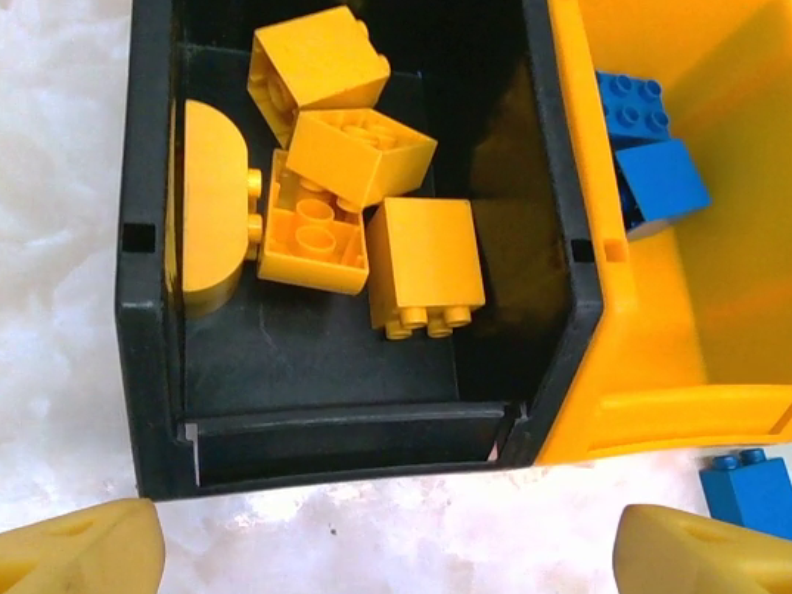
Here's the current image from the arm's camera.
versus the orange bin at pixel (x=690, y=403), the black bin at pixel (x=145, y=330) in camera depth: closer
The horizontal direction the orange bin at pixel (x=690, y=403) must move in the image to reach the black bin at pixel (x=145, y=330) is left.
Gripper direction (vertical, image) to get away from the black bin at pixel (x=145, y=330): down.
